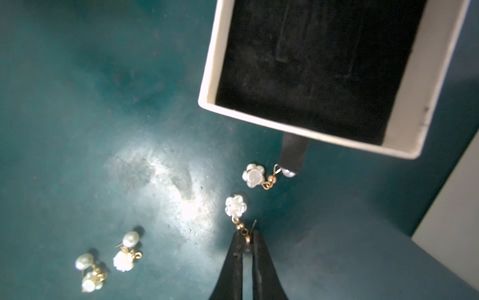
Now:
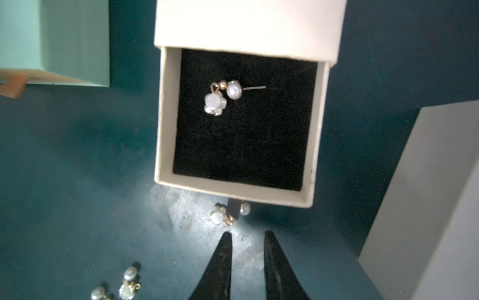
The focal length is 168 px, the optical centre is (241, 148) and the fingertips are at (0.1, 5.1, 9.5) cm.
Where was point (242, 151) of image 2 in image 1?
[313, 86]
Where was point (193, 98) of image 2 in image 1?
[255, 2]
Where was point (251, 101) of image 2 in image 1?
[335, 18]
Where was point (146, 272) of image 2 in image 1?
[151, 238]
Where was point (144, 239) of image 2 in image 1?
[152, 199]
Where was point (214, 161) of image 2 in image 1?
[274, 94]
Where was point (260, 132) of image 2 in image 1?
[340, 63]
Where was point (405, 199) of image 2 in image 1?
out of view
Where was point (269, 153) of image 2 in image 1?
[347, 93]
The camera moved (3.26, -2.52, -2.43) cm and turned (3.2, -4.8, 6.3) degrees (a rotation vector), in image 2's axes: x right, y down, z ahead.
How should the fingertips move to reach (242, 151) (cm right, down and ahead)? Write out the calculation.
Same point in image 1: (313, 86)
Lens distortion: small
Without the rotation = (313, 86) rotated by (-3.2, 4.8, -6.3) degrees = (322, 86)
Disparity in x = 322 − 242 = 80 px
Pixels from centre = 322 − 241 = 81 px
Depth = (focal length × move right − pixels from centre × move ahead) / disparity = (168 × 3.26 − 81 × (-2.43)) / 80 = (547.68 − (-196.83)) / 80 = 744.51 / 80 = 9.3 cm
Right of the camera = (x − centre x) × depth / focal length = (242 − 241) × 9.3 / 168 = 0.1 cm
Down from the camera = (y − centre y) × depth / focal length = (151 − 148) × 9.3 / 168 = 0.2 cm
Offset = (right, down, depth) − fingertips = (0.1, 0.2, 9.3) − (0.1, 5.1, 9.5) = (0.0, -4.9, -0.2) cm
Is that point where the fingertips would close? no
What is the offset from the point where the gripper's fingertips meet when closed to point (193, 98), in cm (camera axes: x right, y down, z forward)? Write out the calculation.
Same point in image 1: (255, 2)
Lens distortion: small
Without the rotation = (255, 2) rotated by (-3.2, 4.8, -6.3) degrees = (253, 15)
Disparity in y = 15 − 98 = -83 px
Pixels from centre = 15 − 148 = -133 px
Depth = (focal length × move down − pixels from centre × move ahead) / disparity = (168 × (-2.52) − (-133) × (-2.43)) / (-83) = (-423.36 − 323.19) / (-83) = -746.55 / (-83) = 9.0 cm
Right of the camera ≈ -2.5 cm
Down from the camera ≈ -2.5 cm
Offset = (right, down, depth) − fingertips = (-2.5, -2.5, 9.0) − (0.1, 5.1, 9.5) = (-2.6, -7.6, -0.5) cm
Is that point where the fingertips would close? no
